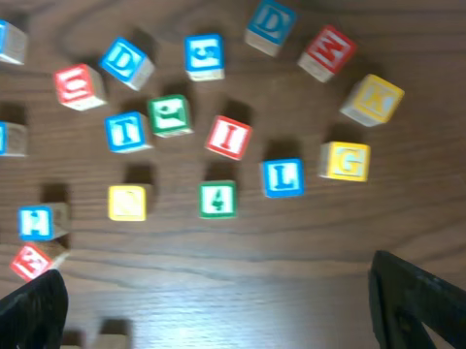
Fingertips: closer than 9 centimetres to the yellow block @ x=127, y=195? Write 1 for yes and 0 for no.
0
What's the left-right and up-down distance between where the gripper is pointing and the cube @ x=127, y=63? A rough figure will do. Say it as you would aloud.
seven centimetres to the left and four centimetres up
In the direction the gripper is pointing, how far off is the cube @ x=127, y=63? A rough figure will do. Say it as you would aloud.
twenty-one centimetres
